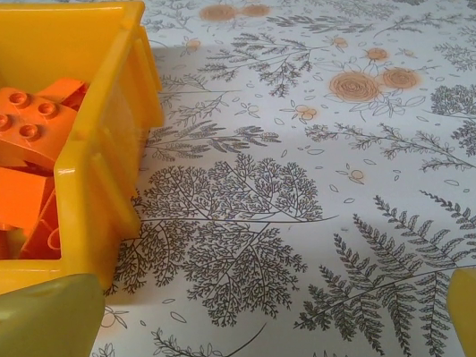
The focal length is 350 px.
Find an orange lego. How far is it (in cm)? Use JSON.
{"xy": [28, 126], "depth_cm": 18.4}
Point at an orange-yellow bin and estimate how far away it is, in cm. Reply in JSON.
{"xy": [38, 44], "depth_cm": 21.9}
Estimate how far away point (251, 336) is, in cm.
16.0
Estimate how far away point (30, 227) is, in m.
0.180
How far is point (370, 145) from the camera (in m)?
0.241
